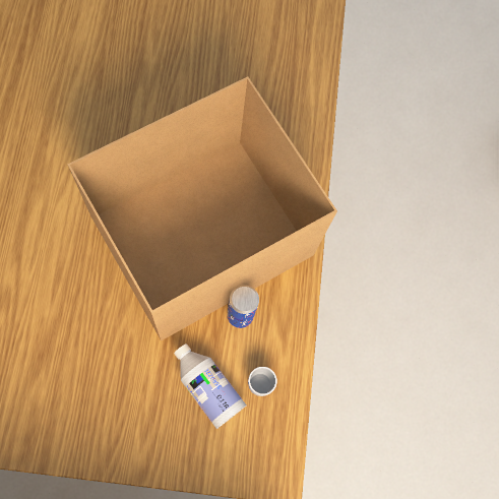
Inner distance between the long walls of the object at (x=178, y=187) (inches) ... 11
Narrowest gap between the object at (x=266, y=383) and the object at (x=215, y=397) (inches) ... 1
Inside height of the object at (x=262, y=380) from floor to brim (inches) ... 2
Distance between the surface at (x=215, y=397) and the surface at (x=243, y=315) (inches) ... 6
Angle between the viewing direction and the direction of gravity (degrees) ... 19
